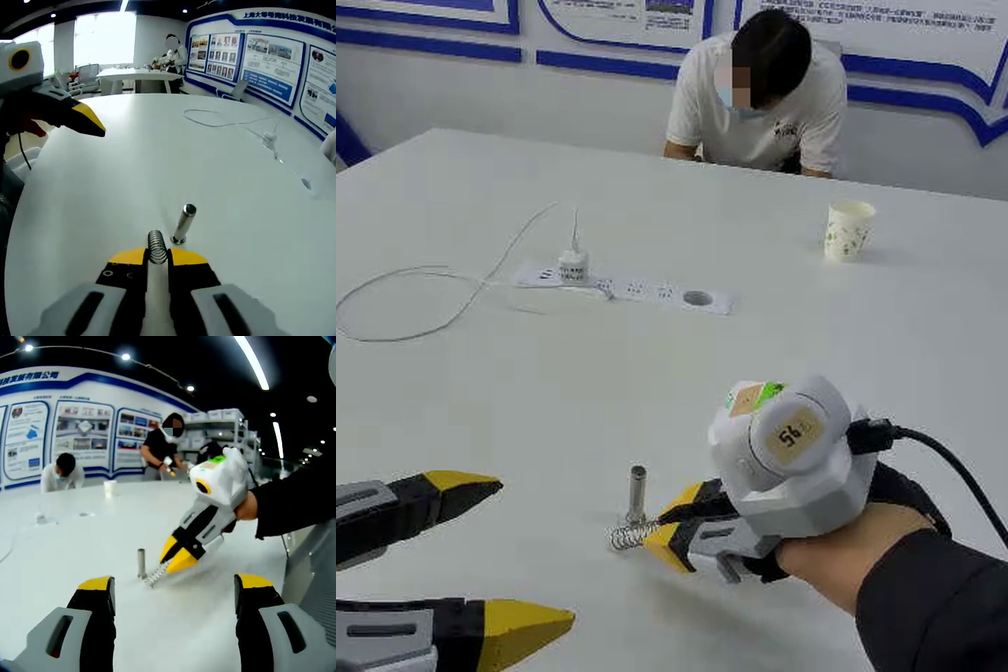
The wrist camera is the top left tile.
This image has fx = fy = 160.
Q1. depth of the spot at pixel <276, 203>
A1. 21.8 centimeters

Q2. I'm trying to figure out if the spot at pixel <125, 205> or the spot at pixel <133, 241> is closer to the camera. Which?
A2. The spot at pixel <133, 241>

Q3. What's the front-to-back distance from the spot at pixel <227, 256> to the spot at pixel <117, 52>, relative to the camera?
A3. 308.4 centimeters

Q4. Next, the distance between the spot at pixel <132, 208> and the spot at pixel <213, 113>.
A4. 49.3 centimeters

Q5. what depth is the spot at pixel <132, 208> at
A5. 18.5 centimeters

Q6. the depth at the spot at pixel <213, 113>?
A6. 54.4 centimeters

